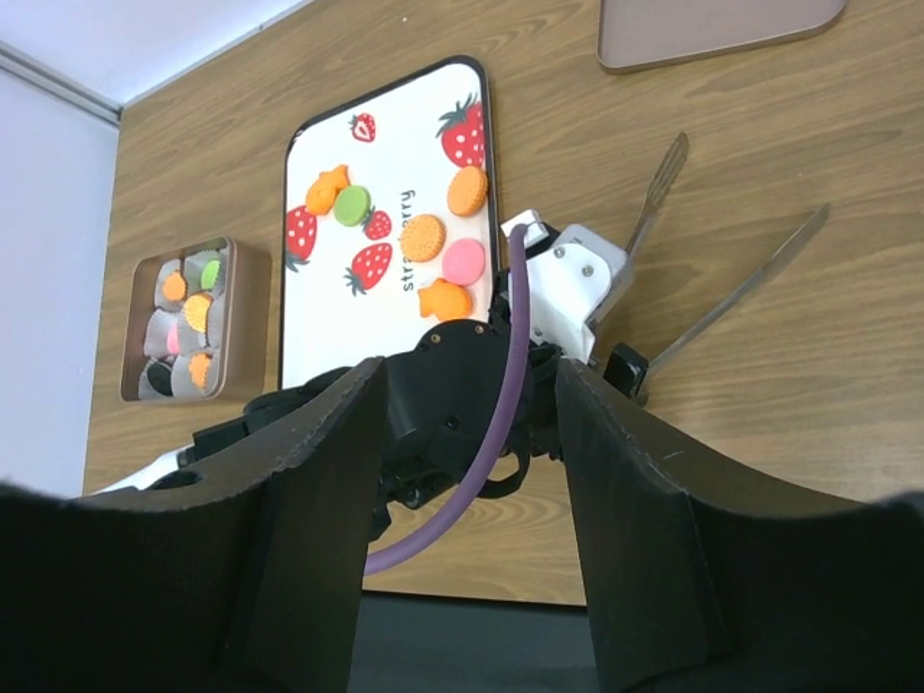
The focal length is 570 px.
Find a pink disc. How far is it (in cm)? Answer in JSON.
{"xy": [464, 259], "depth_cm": 51.9}
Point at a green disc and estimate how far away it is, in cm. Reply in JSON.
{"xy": [351, 208], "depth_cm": 60.3}
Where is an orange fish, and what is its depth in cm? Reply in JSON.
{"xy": [443, 299], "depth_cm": 51.3}
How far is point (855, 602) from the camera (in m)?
0.038
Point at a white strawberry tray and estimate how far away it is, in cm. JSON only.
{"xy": [402, 137], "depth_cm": 59.4}
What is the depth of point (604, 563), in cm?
9.7
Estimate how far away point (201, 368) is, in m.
0.652
